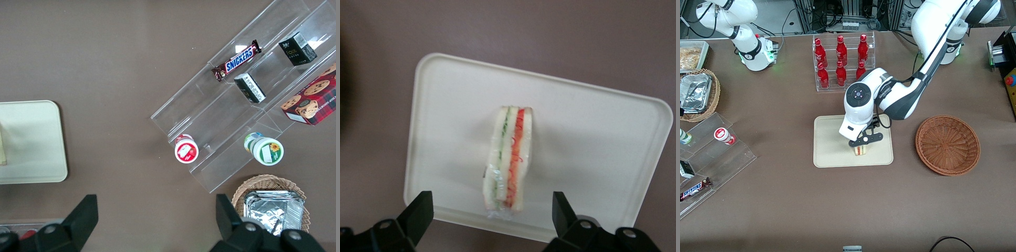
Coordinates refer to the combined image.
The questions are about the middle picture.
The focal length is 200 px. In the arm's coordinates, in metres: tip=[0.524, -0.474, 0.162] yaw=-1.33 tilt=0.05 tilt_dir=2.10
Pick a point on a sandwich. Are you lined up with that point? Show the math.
Sandwich: pixel (510, 159)
Going straight down, the gripper lands at: (502, 157)
Offset right in the image ≈ 0.010 m
Offset up in the image ≈ -0.002 m
Image right, in the arm's axes = (cos(yaw), sin(yaw)) = (cos(-1.33), sin(-1.33)) = (0.238, -0.971)
Image up, in the arm's axes = (-sin(yaw), cos(yaw)) = (0.971, 0.238)
Move = offset right × image right + offset up × image up = 0.010 × (0.238, -0.971) + (-0.002) × (0.971, 0.238) = (0.000, -0.010) m
New position = tip + move = (0.524, -0.474) + (0.000, -0.010) = (0.524, -0.484) m
Distance to move = √(0.000² + (-0.010)²) = 0.010 m
Lined up (within 0.02 m)? 0.010 < 0.02, so yes
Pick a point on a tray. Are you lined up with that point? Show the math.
Tray: pixel (592, 136)
Going straight down, the gripper lands at: (502, 157)
Offset right in the image ≈ 0.133 m
Offset up in the image ≈ 0.011 m
Image right, in the arm's axes = (cos(yaw), sin(yaw)) = (cos(-1.33), sin(-1.33)) = (0.238, -0.971)
Image up, in the arm's axes = (-sin(yaw), cos(yaw)) = (0.971, 0.238)
Move = offset right × image right + offset up × image up = 0.133 × (0.238, -0.971) + 0.011 × (0.971, 0.238) = (0.042, -0.127) m
New position = tip + move = (0.524, -0.474) + (0.042, -0.127) = (0.566, -0.601) m
Distance to move = √(0.042² + (-0.127)²) = 0.134 m
Lined up (within 0.02 m)? 0.134 ≥ 0.02, so no
